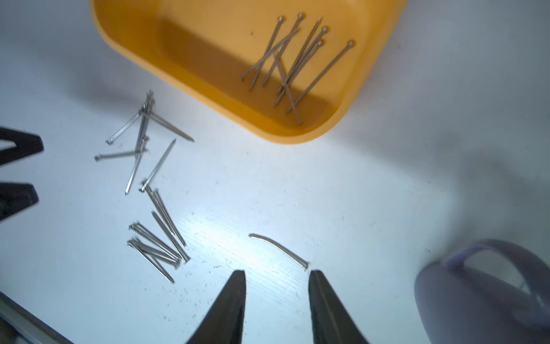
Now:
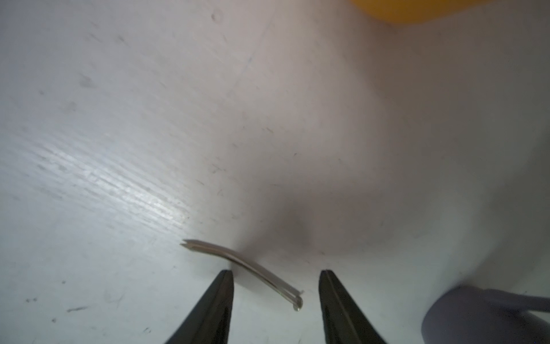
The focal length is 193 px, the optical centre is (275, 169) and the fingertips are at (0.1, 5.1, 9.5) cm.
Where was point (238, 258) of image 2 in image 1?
[273, 242]
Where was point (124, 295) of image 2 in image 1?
[232, 261]
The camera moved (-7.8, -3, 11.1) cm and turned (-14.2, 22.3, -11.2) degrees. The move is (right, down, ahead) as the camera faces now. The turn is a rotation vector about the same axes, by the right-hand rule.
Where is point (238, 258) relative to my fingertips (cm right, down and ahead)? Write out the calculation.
In image 1: (273, 242)
Lens distortion: small
With the camera's turn undone = (273, 242) rotated by (14.2, -22.3, 11.2) degrees = (186, 186)
Shift in y = 186 − 258 = -72 px
Pixels from centre = 186 − 169 = 17 px
Depth = (focal length × move down − pixels from centre × move ahead) ÷ shift = (193 × (-3) − 17 × 11.1) ÷ (-72) = (-579 − 188.7) ÷ (-72) = -767.7 ÷ (-72) = 10.7 cm
Right of the camera ≈ -2.0 cm
Down from the camera ≈ 4.6 cm
Offset = (right, down, depth) − fingertips = (-2.0, 4.6, 10.7) − (0.1, 5.1, 9.5) = (-2.1, -0.5, 1.2) cm
Between the fingers? maybe
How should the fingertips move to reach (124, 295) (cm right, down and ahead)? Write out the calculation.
In image 1: (232, 261)
Lens distortion: small
With the camera's turn undone = (232, 261) rotated by (14.2, -22.3, 11.2) degrees = (133, 201)
Shift in y = 201 − 295 = -94 px
Pixels from centre = 201 − 169 = 32 px
Depth = (focal length × move down − pixels from centre × move ahead) ÷ shift = (193 × (-3) − 32 × 11.1) ÷ (-94) = (-579 − 355.2) ÷ (-94) = -934.2 ÷ (-94) = 9.9 cm
Right of the camera ≈ -7.8 cm
Down from the camera ≈ 6.1 cm
Offset = (right, down, depth) − fingertips = (-7.8, 6.1, 9.9) − (0.1, 5.1, 9.5) = (-7.9, 1.0, 0.4) cm
Between the fingers? no
